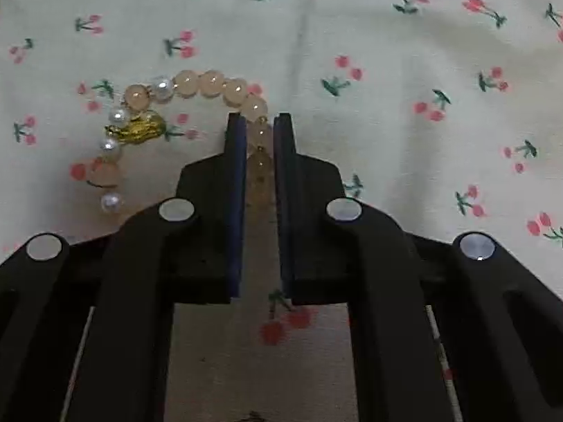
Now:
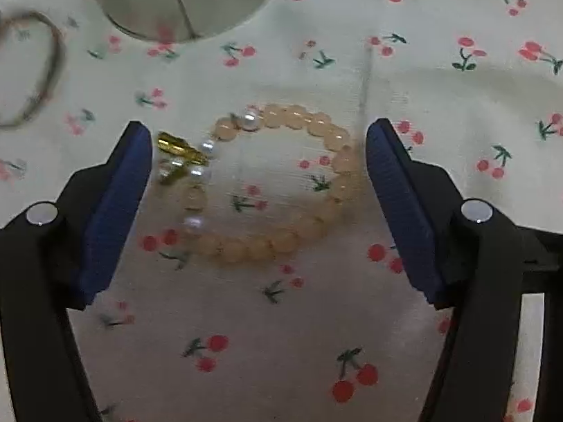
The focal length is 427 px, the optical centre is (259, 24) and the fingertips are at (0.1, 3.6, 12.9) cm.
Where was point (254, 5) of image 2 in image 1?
out of view
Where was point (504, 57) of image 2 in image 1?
[447, 7]
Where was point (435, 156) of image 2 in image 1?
[371, 95]
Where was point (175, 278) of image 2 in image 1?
[98, 215]
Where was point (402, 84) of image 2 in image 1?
[342, 21]
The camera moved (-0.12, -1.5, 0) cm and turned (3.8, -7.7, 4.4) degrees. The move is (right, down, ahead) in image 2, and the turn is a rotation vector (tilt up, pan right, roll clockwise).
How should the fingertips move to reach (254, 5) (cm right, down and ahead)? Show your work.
Same point in image 1: out of view, so can't triangulate
Depth by eye ≈ 19.0 cm
Right of the camera = (x - centre x) × depth / focal length = (254 - 259) × 19.0 / 427 = -0.2 cm
Down from the camera = (y - centre y) × depth / focal length = (5 - 24) × 19.0 / 427 = -0.8 cm
From the fingertips = (right, down, depth) - fingertips = (-0.2, -0.8, 19.0) - (0.1, 3.6, 12.9) = (-0.3, -4.4, 6.1) cm
Between the fingers? no
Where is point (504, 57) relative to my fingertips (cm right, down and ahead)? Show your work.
Same point in image 1: (447, 7)
Lens distortion: too large to triangulate
Depth by eye ≈ 13.9 cm
Right of the camera ≈ 9.1 cm
Down from the camera ≈ 1.2 cm
From the fingertips = (right, down, depth) - fingertips = (9.1, 1.2, 13.9) - (0.1, 3.6, 12.9) = (9.0, -2.4, 1.0) cm
Between the fingers? no
